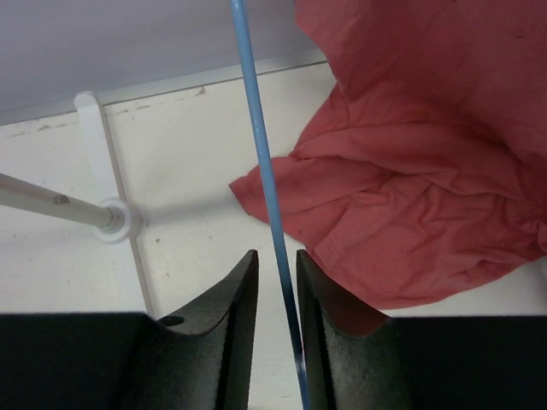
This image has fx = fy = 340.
Estimate the distance between the camera and the surface at (318, 96). Round it.
=> The depth is 0.47 meters.
Is the table @ (197, 256) more distant from the camera than 0.3 meters? Yes or no?
=> yes
Could you estimate how far the surface at (498, 285) is from the camera? Round it.
=> I'd say 0.42 meters.
Is distance camera to the surface at (235, 189) smaller than 0.27 meters? Yes or no?
=> no
what depth is the surface at (97, 164) at
Round it.
=> Its depth is about 0.45 meters.
